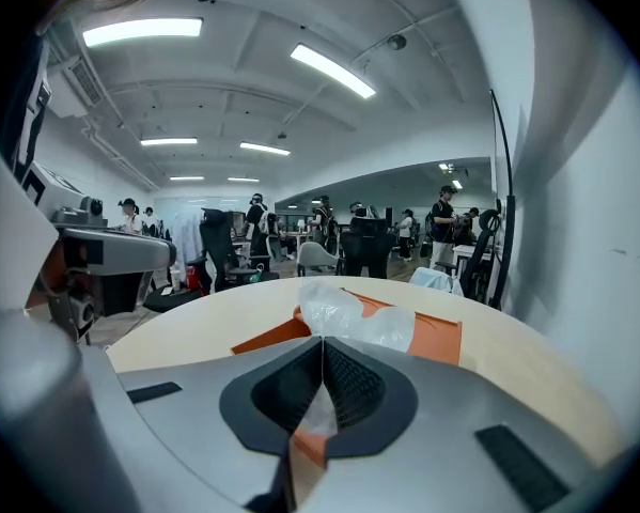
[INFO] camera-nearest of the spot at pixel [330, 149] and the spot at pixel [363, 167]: the spot at pixel [363, 167]
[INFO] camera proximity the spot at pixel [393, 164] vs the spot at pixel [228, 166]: the spot at pixel [393, 164]
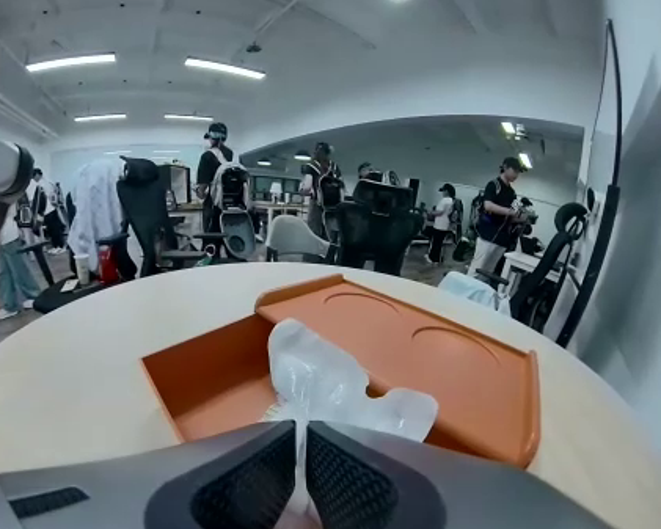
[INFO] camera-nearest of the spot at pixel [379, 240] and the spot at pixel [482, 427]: the spot at pixel [482, 427]
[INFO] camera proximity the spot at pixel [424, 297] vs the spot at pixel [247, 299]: the spot at pixel [247, 299]
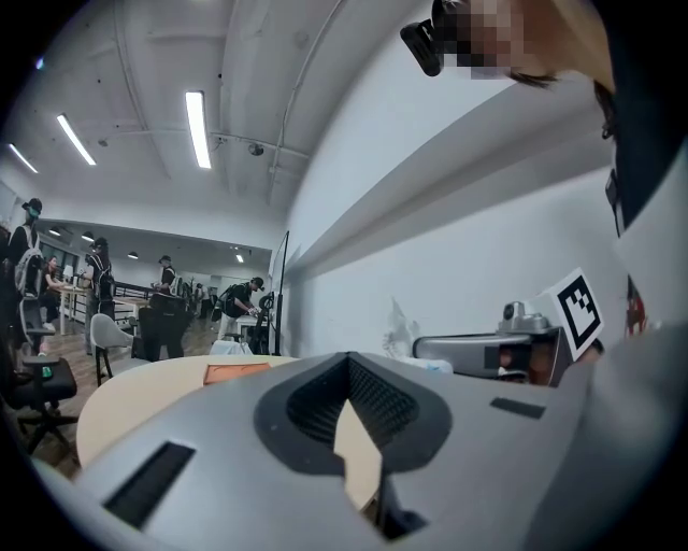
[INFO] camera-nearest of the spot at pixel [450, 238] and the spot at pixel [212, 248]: the spot at pixel [450, 238]
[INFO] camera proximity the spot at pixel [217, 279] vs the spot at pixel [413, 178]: the spot at pixel [413, 178]
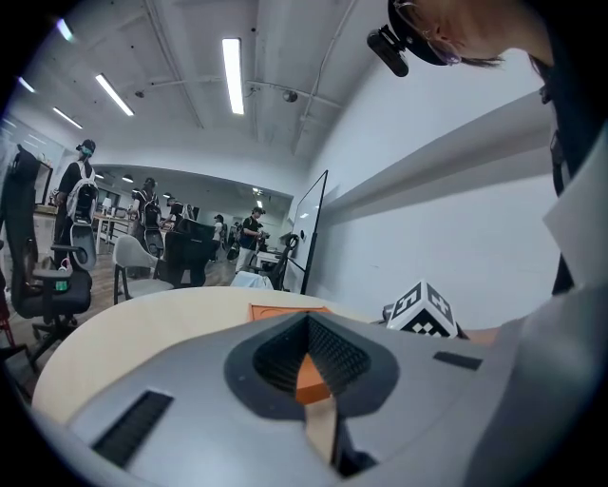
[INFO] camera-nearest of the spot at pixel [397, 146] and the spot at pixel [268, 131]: the spot at pixel [397, 146]
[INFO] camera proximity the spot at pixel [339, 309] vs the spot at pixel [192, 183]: the spot at pixel [339, 309]
